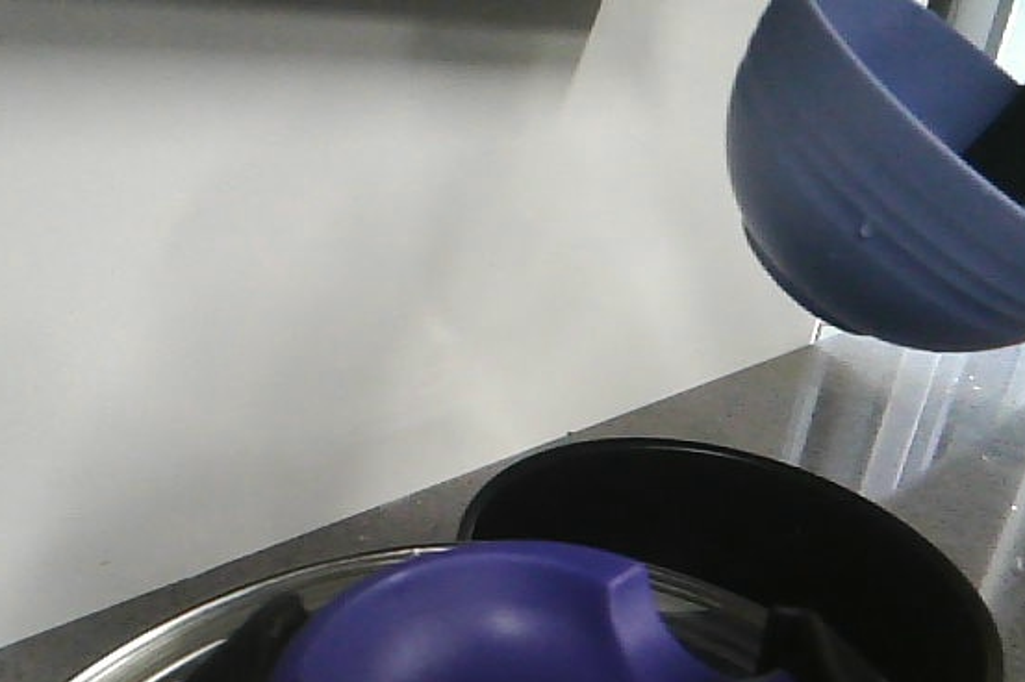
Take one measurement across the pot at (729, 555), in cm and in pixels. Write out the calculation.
Physical size ≈ 17.2 cm
Edge pixels: (520, 460), (1001, 649)
Size in the image = √((1001 - 520)² + (649 - 460)²) = 517 px
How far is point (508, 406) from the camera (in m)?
0.601
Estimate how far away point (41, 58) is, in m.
0.331
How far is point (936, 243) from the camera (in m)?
0.242
